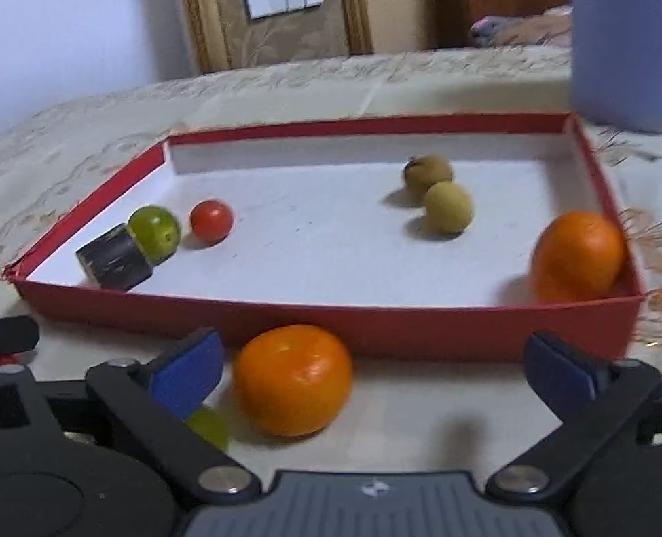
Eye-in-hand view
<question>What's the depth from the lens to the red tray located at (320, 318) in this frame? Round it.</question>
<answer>20 cm</answer>
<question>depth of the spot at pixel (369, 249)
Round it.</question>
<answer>28 cm</answer>
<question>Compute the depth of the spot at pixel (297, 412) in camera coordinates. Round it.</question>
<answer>17 cm</answer>
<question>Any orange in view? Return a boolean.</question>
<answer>true</answer>
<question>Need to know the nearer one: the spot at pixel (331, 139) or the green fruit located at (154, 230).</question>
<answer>the green fruit located at (154, 230)</answer>
